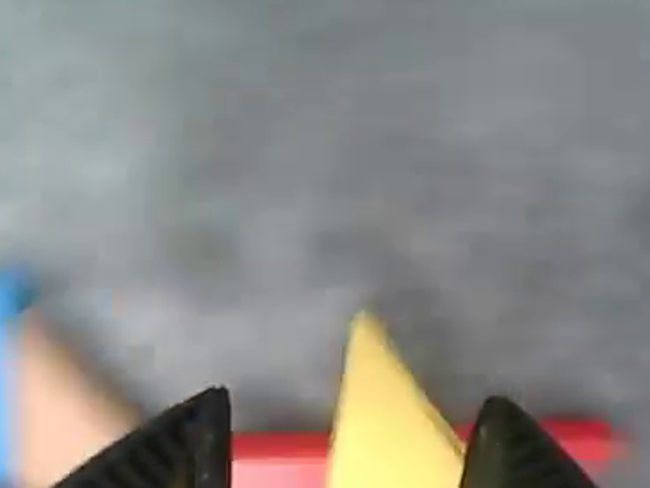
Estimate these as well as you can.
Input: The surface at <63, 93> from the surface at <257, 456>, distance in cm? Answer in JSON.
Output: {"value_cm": 7.2}
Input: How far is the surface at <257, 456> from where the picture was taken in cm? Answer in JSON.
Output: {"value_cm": 14.1}
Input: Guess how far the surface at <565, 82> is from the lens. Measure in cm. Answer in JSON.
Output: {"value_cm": 13.2}
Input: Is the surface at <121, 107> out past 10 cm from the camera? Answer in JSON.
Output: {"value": true}
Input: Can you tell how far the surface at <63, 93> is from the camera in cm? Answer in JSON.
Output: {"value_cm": 13.8}
